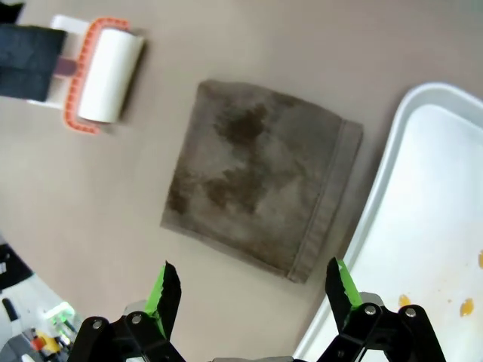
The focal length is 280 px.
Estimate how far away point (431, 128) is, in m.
0.210
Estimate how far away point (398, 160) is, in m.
0.223
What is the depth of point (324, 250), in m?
0.252
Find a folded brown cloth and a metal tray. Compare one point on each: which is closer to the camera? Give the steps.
Folded brown cloth: pixel (256, 177), depth: about 25.6 cm
Metal tray: pixel (423, 225), depth: about 22.0 cm
Depths: 22.0 < 25.6
Closer to the camera: metal tray
